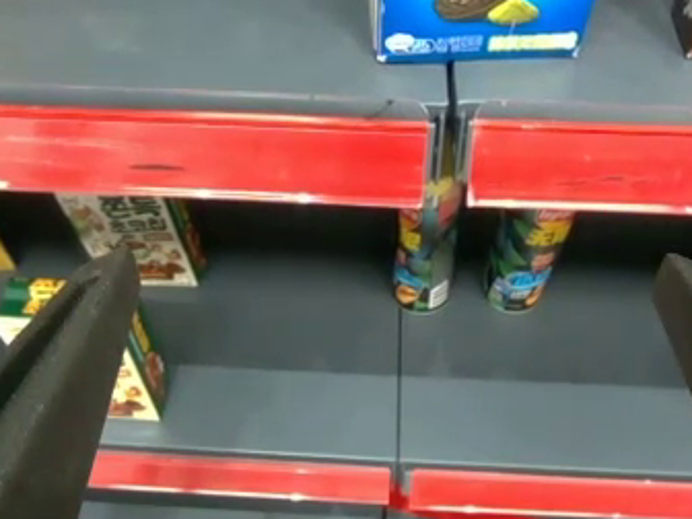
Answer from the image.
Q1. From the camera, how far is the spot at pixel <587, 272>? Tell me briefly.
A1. From the viewpoint of this photo, the spot at pixel <587, 272> is 72.0 centimeters away.

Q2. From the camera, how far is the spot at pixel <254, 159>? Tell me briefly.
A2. From the viewpoint of this photo, the spot at pixel <254, 159> is 32.3 centimeters away.

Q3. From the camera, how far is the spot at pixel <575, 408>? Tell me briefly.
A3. From the viewpoint of this photo, the spot at pixel <575, 408> is 62.5 centimeters away.

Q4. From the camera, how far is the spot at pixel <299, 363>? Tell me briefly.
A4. From the viewpoint of this photo, the spot at pixel <299, 363> is 66.6 centimeters away.

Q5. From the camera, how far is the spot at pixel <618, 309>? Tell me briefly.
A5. From the viewpoint of this photo, the spot at pixel <618, 309> is 69.1 centimeters away.

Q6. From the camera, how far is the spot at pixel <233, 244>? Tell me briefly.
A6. From the viewpoint of this photo, the spot at pixel <233, 244> is 76.4 centimeters away.

